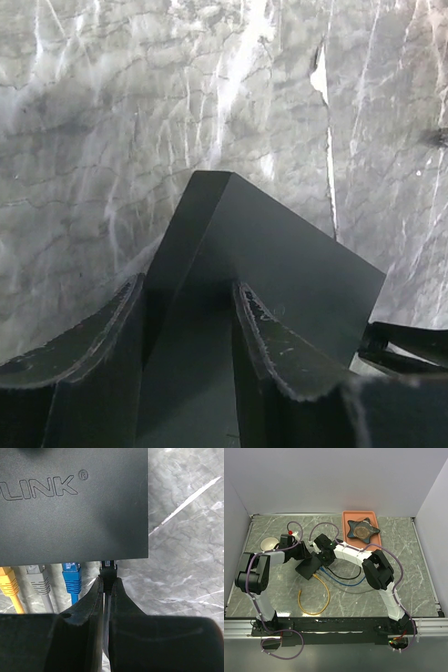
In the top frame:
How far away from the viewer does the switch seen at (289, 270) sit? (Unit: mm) 160
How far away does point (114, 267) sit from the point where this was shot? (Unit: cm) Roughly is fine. 15
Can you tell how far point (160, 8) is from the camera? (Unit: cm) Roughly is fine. 15
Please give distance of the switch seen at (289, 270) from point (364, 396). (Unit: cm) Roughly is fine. 13
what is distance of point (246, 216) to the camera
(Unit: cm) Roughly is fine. 15
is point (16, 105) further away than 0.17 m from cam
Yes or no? No
